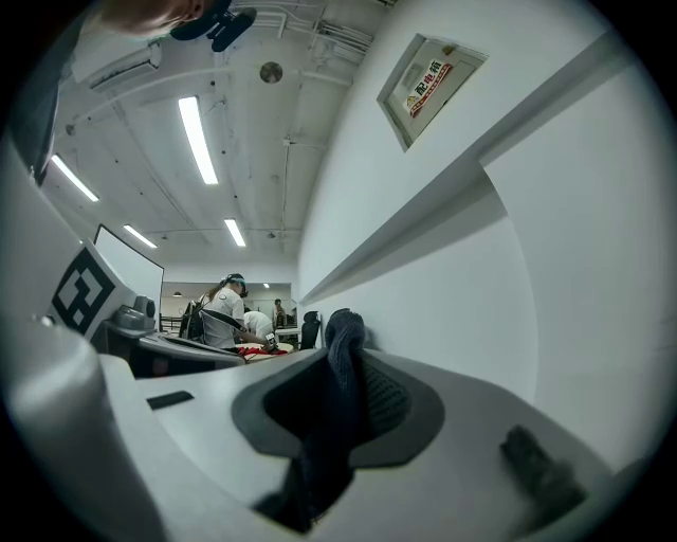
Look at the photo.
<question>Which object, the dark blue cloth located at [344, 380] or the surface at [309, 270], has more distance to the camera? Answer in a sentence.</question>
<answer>The surface at [309, 270], it's more distant.</answer>
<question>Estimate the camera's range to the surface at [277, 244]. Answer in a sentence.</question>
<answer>The camera is 431.9 centimetres from the surface at [277, 244].</answer>
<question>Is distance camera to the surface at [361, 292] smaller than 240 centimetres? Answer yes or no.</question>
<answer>Yes.</answer>
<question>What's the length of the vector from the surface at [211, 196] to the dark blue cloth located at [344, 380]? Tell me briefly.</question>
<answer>Best guess: 368.7 centimetres.</answer>
